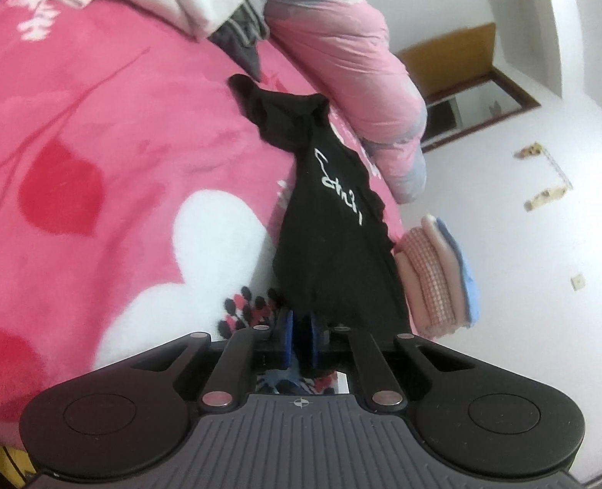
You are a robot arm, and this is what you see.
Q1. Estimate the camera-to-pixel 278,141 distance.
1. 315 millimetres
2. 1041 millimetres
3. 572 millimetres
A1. 1.

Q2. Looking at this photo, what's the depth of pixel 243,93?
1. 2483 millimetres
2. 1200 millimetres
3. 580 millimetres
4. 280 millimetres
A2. 4.

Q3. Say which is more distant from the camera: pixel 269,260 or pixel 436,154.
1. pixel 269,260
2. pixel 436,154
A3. 2.

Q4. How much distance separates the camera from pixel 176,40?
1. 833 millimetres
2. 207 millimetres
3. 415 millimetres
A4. 2.

